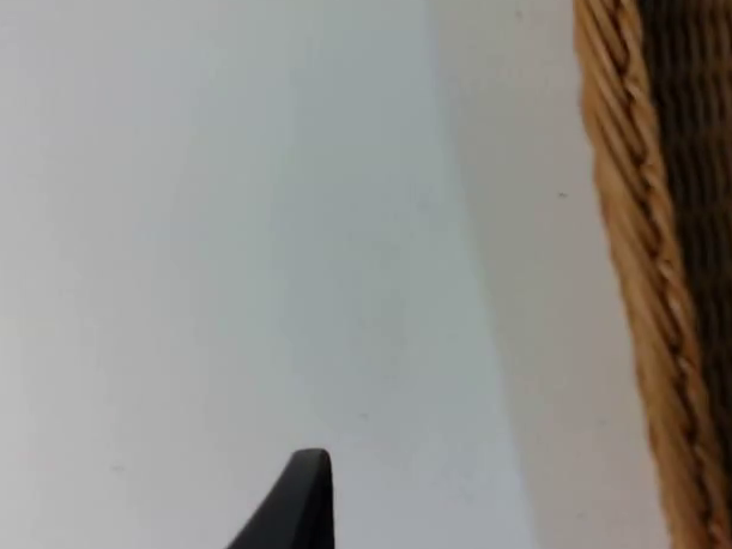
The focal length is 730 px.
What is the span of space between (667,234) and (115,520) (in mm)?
197

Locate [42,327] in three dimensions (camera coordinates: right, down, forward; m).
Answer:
(-0.107, 0.018, 0.245)

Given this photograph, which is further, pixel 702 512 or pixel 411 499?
pixel 411 499

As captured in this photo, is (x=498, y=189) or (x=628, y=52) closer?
(x=628, y=52)

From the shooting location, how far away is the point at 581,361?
0.864 feet

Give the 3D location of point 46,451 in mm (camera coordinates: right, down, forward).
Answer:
(-106, 59, 245)

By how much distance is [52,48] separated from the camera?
9.61 inches

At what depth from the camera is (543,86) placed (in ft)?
0.864

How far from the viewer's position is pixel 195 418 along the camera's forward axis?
0.250m

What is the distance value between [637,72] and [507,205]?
0.223 ft

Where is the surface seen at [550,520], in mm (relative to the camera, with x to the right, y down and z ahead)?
(65, 87, 261)

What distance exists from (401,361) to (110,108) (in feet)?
0.426

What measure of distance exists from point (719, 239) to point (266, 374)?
6.48 inches

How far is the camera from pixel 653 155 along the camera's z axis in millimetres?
207

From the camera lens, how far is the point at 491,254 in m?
0.261

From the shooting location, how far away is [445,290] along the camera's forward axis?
0.260 m

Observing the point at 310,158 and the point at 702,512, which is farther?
the point at 310,158

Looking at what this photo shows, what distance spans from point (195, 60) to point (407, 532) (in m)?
0.177

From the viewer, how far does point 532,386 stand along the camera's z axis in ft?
0.859

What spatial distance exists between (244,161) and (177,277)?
0.150 feet

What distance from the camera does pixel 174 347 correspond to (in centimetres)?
25.0
